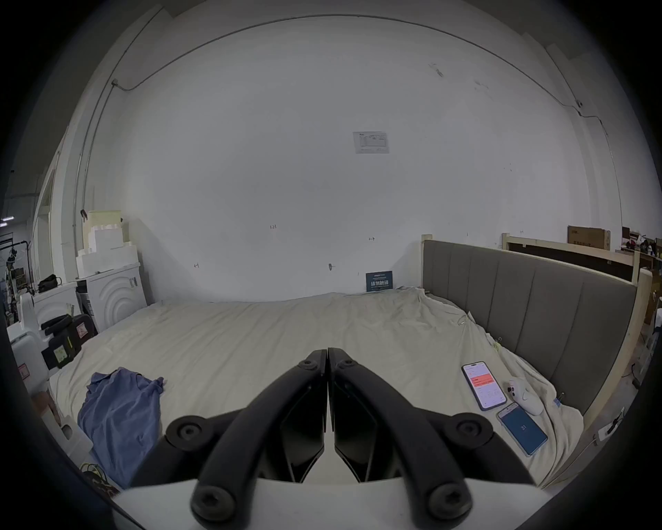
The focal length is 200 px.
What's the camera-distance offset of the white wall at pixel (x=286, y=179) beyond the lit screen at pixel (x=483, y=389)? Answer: 802 mm
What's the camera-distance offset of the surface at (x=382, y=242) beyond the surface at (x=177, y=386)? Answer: 803 mm
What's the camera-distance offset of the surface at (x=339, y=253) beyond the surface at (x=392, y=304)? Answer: 285 mm
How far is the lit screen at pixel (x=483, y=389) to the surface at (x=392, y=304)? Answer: 617 mm
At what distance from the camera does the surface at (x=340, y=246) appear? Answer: 1202 mm
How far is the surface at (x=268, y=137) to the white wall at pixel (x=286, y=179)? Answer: 339 mm
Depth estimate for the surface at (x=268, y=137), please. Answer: 1066 mm
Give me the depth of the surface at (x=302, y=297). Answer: 1255 mm
